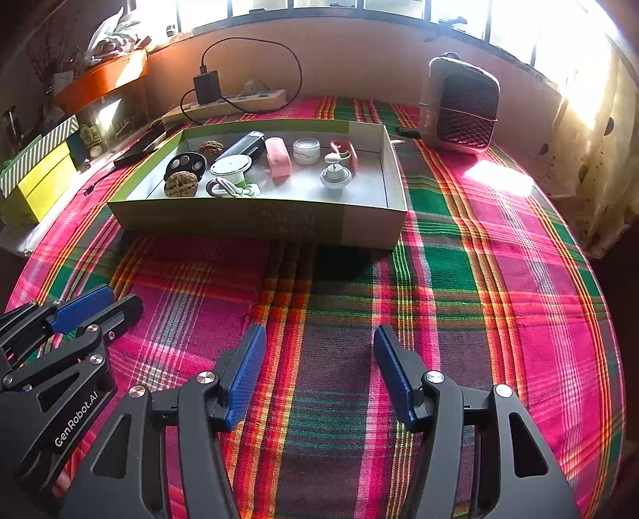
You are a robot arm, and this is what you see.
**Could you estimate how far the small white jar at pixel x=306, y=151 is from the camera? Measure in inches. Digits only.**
8.4

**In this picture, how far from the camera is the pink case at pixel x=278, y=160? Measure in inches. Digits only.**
7.7

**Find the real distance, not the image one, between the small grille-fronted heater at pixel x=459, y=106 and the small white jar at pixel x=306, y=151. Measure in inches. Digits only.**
8.1

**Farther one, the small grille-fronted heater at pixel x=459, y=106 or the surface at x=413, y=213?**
small grille-fronted heater at pixel x=459, y=106

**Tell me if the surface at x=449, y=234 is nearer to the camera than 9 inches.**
Yes.

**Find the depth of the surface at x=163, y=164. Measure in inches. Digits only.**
8.6

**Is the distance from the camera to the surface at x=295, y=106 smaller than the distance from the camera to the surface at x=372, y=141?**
No.

